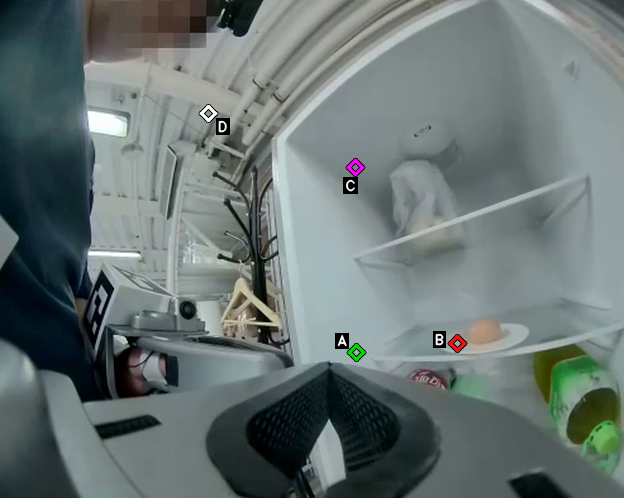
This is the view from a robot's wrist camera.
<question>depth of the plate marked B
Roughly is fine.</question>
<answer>23 centimetres.</answer>
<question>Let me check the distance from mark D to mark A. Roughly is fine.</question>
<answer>242 centimetres.</answer>
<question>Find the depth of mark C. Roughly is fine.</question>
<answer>42 centimetres.</answer>
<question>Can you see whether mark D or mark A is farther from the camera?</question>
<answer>Mark D.</answer>
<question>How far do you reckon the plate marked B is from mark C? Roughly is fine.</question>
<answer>41 centimetres.</answer>
